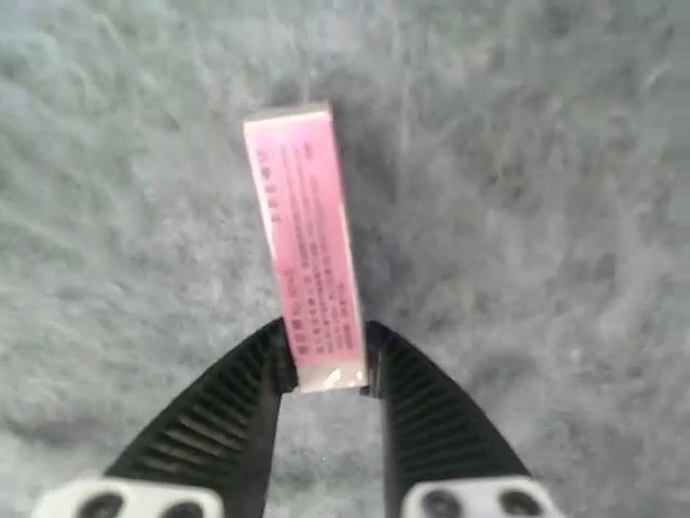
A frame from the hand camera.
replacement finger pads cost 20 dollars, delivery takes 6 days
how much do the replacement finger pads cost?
the replacement finger pads cost 20 dollars.
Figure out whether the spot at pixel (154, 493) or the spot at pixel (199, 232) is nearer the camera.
the spot at pixel (154, 493)
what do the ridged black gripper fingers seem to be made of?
rubber or plastic
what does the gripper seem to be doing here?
picking up or placing a small pink box
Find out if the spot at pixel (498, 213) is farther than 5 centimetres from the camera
yes
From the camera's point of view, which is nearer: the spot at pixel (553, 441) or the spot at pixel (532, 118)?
the spot at pixel (532, 118)
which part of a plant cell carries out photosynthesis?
the chloroplast
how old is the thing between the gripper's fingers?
i can't tell its age from a photo.
